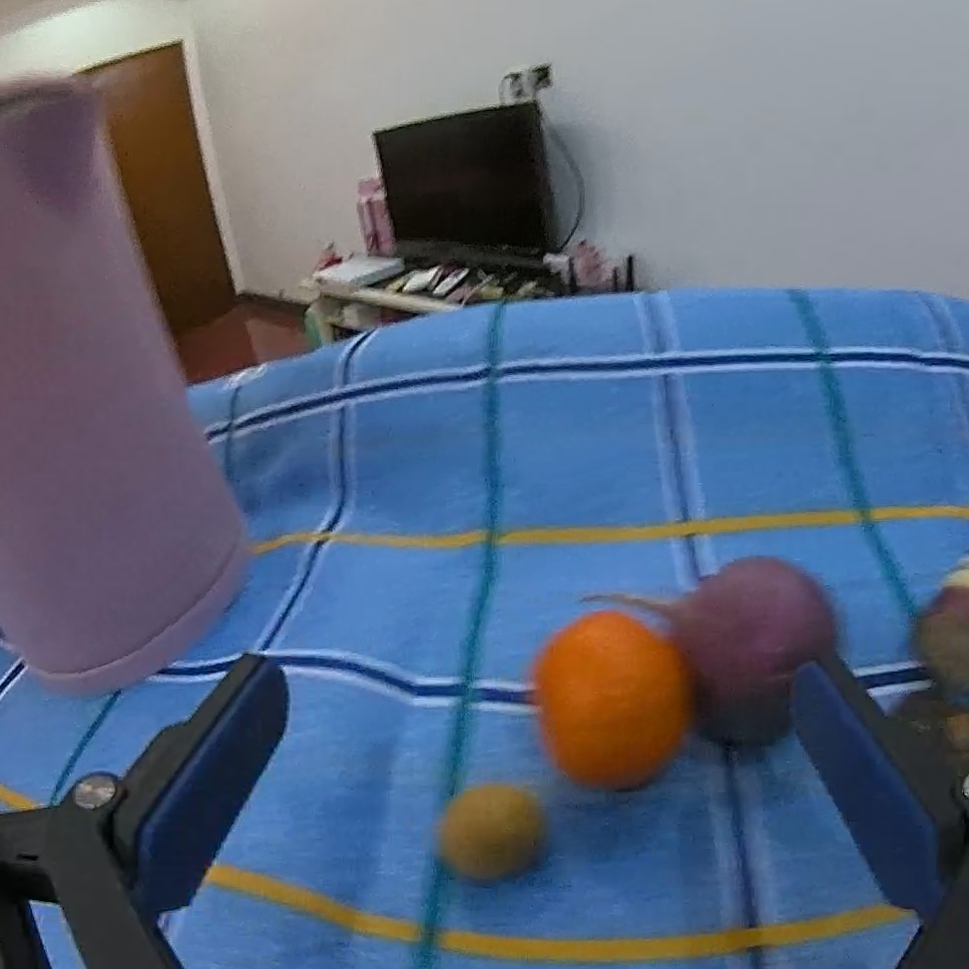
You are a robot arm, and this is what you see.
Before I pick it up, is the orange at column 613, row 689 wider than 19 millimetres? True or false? True
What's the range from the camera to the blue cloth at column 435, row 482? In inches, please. 10.5 inches or so.
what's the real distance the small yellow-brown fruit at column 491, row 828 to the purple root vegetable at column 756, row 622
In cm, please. Estimated: 8.2 centimetres.
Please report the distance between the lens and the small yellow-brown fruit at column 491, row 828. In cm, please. Its depth is about 13.0 centimetres.
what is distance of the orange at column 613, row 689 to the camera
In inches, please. It's roughly 5.5 inches from the lens.
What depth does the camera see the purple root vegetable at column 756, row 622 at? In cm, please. Roughly 14.2 centimetres from the viewpoint.
